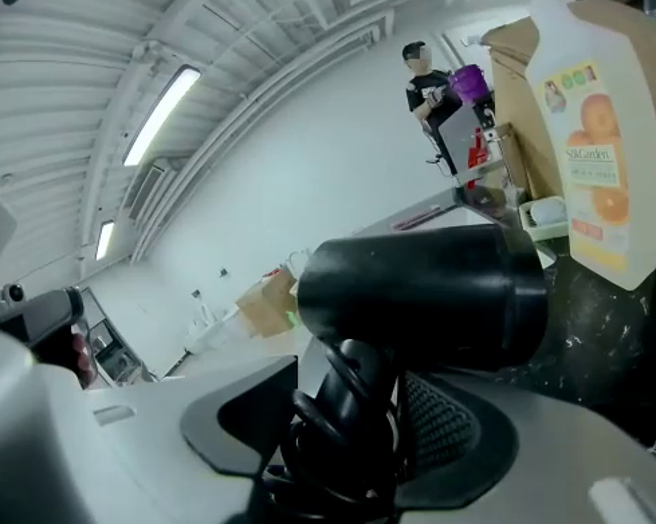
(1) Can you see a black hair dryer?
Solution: Yes
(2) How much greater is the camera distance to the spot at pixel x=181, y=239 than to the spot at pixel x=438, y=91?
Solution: 8.1 ft
